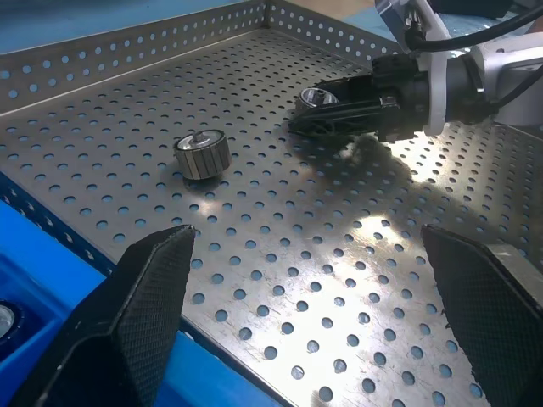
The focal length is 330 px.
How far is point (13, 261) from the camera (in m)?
0.110
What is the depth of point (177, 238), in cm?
9.1
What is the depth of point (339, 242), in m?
0.221
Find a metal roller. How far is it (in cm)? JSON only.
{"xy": [202, 153], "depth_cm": 21.9}
